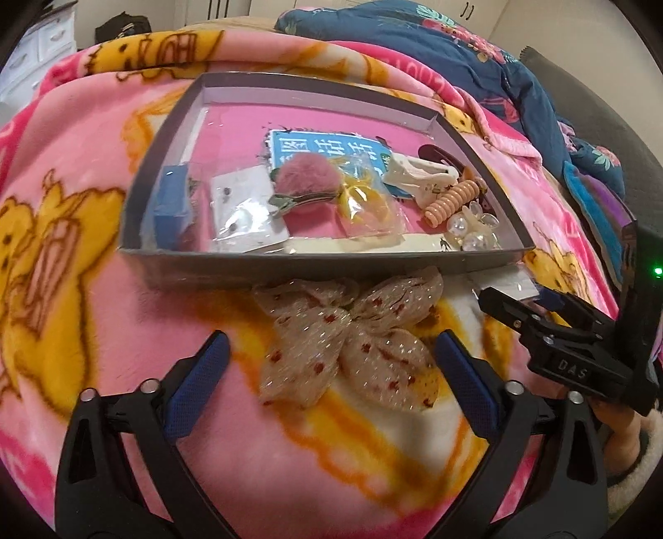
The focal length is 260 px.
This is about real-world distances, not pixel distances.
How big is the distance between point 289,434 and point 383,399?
4.7cm

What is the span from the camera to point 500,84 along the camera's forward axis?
1.361 ft

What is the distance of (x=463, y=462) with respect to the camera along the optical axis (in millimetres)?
104

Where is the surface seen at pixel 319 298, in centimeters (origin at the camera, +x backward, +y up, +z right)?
(-12.0, -1.6, -0.6)

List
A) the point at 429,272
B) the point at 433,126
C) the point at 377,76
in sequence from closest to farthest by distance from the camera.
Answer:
the point at 429,272
the point at 433,126
the point at 377,76

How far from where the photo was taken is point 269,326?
12.6 cm

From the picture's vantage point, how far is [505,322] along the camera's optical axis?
140 mm

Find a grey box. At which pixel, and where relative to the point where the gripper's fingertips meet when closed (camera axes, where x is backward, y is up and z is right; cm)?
(289, 265), offset (1.9, 3.4, -1.8)

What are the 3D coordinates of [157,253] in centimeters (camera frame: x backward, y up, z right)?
(-8.8, 0.5, -7.2)

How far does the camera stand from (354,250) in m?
0.163

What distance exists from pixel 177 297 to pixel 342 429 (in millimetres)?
109

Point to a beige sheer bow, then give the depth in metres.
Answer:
(352, 344), 0.114 metres

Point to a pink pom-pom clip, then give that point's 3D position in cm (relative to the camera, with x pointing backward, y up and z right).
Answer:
[309,183], at (-14.4, 4.8, -1.3)

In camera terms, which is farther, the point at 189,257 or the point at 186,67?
the point at 186,67

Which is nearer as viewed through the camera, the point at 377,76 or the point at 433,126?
the point at 433,126

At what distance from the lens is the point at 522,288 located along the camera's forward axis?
176 millimetres

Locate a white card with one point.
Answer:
(507,281)

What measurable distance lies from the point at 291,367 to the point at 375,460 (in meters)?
0.068

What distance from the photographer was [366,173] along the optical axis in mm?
192

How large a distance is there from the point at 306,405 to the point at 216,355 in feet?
0.143

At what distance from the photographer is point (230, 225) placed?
0.449 feet
